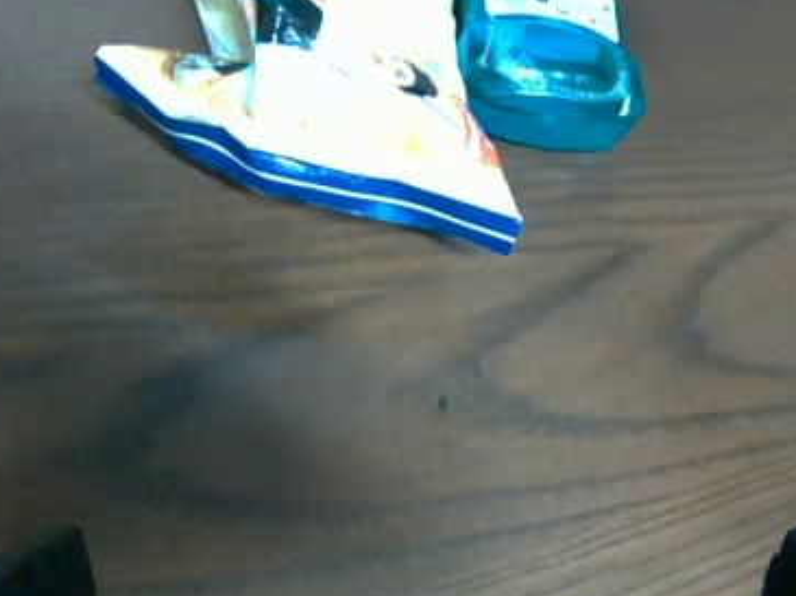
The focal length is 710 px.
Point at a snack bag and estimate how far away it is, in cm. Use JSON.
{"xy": [321, 110], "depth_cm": 21.7}
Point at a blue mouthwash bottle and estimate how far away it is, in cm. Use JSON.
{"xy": [555, 86], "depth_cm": 26.5}
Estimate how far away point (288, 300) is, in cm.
23.6
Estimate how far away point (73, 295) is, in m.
0.215
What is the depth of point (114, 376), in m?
0.210
